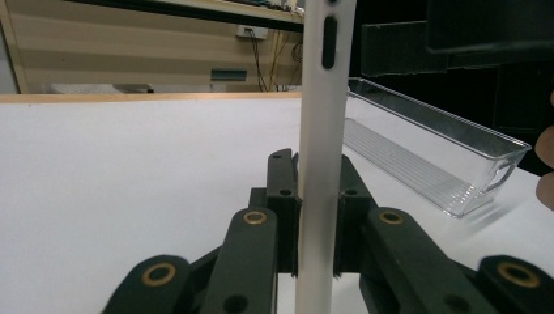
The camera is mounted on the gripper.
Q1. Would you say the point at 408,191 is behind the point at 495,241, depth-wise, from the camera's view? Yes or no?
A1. yes

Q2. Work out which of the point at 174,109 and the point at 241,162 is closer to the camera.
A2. the point at 241,162

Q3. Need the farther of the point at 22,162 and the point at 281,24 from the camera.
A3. the point at 281,24

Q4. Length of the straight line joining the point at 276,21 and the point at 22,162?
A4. 1.188 m

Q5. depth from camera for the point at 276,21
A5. 1.249 m

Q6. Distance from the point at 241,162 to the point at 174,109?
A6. 0.168 m

